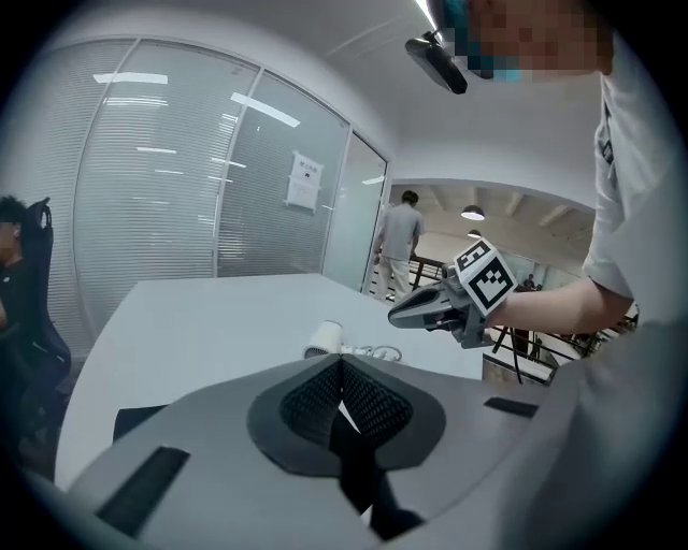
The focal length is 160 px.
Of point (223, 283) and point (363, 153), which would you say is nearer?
point (223, 283)

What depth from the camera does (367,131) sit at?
5.146ft

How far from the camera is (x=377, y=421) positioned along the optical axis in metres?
0.067

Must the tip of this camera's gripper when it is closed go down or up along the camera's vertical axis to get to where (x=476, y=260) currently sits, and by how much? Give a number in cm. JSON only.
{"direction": "up", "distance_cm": 7.1}

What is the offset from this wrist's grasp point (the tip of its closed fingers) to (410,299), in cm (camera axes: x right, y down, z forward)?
(11.7, -0.8, 15.7)

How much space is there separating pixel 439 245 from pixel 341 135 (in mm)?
4063

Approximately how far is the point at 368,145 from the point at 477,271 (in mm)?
2163

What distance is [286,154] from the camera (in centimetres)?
109.9

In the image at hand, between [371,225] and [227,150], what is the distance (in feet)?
5.736

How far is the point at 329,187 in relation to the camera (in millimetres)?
1473

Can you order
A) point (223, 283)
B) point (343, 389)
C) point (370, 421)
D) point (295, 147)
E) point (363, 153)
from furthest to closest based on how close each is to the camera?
point (363, 153) → point (295, 147) → point (223, 283) → point (343, 389) → point (370, 421)

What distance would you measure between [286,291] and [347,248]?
52.28 inches

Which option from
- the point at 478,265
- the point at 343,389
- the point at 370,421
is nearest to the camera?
the point at 370,421

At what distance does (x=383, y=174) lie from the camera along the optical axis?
78.66 inches

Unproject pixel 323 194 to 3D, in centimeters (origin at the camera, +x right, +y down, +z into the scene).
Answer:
(-14.3, -74.3, 145.0)

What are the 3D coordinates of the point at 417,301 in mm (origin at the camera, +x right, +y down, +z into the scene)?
(140, 50, 268)

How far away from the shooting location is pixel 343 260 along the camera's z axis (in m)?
1.900

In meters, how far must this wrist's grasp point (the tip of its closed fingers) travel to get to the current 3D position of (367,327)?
0.401

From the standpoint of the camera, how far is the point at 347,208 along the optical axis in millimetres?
1731

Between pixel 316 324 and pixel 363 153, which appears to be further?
pixel 363 153

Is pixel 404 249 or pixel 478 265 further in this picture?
pixel 404 249

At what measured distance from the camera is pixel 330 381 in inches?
3.56

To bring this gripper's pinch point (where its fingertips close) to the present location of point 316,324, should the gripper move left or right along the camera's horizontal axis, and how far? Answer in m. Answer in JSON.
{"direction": "left", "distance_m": 0.071}

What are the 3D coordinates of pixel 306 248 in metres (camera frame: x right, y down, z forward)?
(-0.295, -0.231, 1.507)

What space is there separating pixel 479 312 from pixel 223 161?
141.9 centimetres

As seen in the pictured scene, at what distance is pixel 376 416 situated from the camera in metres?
0.068

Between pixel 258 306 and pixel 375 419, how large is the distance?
0.508m
